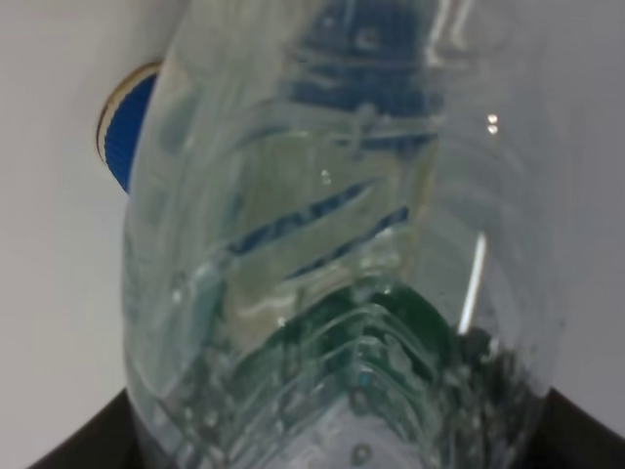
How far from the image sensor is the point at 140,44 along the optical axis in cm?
22.9

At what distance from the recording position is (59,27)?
0.197 meters

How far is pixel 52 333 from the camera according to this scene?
292mm

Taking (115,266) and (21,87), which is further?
(115,266)

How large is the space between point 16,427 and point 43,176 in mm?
160

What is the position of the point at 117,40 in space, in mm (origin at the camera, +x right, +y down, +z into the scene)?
(-71, -73, 219)

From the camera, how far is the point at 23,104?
8.00 inches

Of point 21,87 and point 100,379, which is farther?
point 100,379

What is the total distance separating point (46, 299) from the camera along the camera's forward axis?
27.3 cm

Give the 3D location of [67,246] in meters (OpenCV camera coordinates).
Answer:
(-0.107, 0.004, 0.263)

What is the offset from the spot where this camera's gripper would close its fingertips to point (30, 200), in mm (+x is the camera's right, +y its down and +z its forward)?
(-113, -45, 111)

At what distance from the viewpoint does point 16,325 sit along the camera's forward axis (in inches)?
10.56

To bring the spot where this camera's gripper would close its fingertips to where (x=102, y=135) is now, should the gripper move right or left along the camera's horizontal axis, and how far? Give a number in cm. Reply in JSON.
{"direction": "left", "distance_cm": 8.9}

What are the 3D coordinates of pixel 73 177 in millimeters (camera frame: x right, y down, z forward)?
(-96, -25, 242)

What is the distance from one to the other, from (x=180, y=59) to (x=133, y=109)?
30 mm

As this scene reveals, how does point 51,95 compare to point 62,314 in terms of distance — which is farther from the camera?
point 62,314

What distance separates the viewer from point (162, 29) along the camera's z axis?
233 mm

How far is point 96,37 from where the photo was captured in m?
0.211

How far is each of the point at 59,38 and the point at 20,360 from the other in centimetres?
16.1

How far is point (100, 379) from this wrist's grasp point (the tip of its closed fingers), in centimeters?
27.6

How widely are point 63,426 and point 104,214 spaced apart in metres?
0.160

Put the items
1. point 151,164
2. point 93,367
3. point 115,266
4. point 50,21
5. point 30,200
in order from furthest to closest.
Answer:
point 93,367 > point 115,266 > point 151,164 > point 30,200 > point 50,21

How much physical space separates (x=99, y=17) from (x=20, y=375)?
0.595 ft

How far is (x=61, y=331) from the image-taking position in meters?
0.296

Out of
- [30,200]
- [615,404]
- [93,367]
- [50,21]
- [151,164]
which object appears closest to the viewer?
[50,21]

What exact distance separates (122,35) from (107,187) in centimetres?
7.0

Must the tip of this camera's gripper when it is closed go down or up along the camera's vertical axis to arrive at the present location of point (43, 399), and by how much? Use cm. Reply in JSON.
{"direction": "down", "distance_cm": 5.6}
